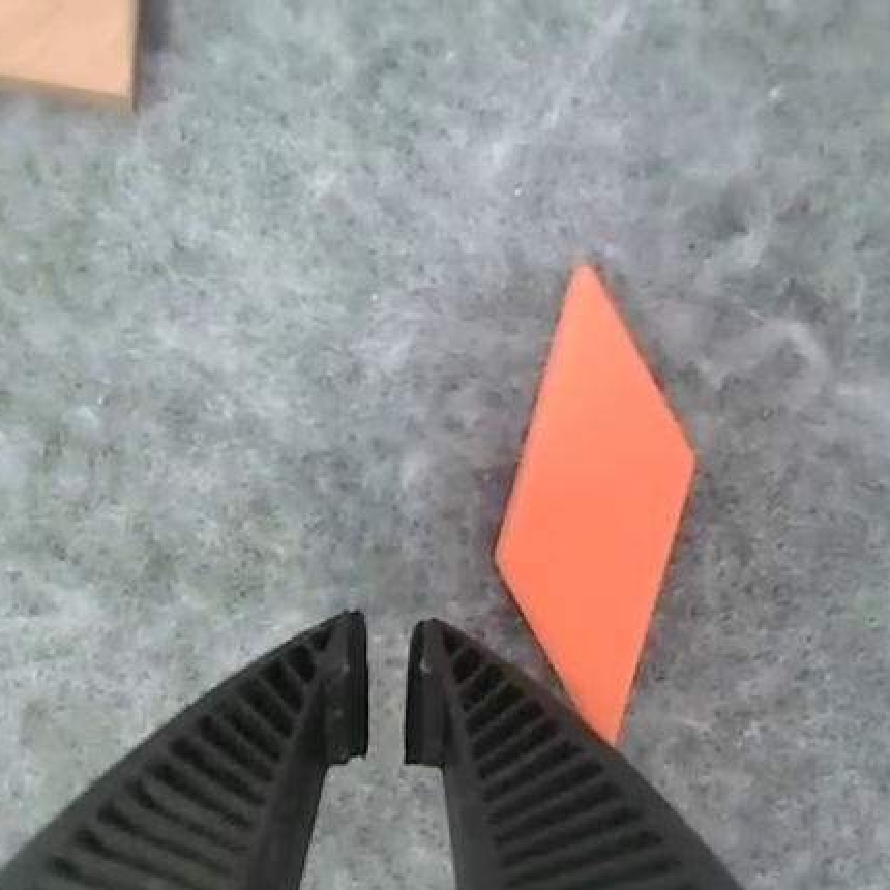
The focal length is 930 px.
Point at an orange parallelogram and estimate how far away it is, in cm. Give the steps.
Location: (592, 510)
Endpoints: (514, 480), (679, 526)
Span in the image = sqrt((679 - 514)^2 + (526 - 480)^2) = 171 px
Real span ≈ 2.6 cm
Depth = focal length * real span / span in the image = 930 * 2.6 / 171 = 14.1 cm
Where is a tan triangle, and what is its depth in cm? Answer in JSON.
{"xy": [21, 48], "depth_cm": 13.3}
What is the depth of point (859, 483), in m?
0.16
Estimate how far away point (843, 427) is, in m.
0.15
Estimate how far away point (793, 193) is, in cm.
15.2
